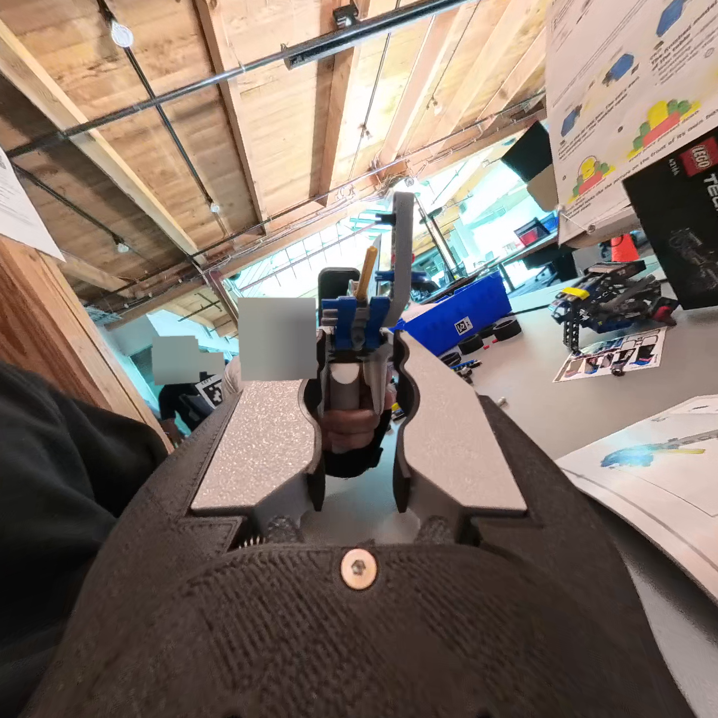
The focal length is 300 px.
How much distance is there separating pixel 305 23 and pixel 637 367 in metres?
3.835

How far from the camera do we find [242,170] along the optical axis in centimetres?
389.6

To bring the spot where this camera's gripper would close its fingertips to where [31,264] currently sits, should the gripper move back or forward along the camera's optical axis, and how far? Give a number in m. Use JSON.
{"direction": "forward", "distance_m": 0.588}

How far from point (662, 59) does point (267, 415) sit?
56.2 cm

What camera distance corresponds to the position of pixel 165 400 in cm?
146.1

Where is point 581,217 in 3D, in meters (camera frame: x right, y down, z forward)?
(0.322, -0.204, 0.435)

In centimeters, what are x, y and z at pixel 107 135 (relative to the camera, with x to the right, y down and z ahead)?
(-216.4, -192.3, 258.9)

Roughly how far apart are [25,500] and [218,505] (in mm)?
233

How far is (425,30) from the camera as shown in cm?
340.3

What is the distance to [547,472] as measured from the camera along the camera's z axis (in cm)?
7.0

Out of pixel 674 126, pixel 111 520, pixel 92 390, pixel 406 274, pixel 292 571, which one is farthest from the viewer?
pixel 92 390

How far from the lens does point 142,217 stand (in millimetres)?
3642

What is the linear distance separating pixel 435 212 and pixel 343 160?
1.670 meters

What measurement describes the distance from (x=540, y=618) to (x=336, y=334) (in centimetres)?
12.7

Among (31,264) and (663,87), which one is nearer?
(663,87)

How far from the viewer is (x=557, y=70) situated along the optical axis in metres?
0.477

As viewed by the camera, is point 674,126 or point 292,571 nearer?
point 292,571

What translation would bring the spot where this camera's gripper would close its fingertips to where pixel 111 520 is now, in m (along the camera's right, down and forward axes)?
(-0.202, 0.146, 0.093)

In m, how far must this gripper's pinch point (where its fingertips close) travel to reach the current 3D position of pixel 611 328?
0.309

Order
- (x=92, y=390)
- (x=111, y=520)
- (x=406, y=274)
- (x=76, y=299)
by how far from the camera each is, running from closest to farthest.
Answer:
(x=406, y=274)
(x=111, y=520)
(x=92, y=390)
(x=76, y=299)

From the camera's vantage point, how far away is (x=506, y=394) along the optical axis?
1.082ft

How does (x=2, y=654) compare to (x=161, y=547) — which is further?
(x=2, y=654)

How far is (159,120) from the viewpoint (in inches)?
107.73

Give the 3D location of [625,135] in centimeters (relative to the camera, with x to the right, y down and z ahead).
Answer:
(33.1, -27.8, 37.5)

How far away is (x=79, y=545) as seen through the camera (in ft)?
0.670

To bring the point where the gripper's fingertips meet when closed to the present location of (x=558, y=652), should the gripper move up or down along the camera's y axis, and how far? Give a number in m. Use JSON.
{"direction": "down", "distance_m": 0.055}

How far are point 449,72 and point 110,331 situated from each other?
20.135 feet
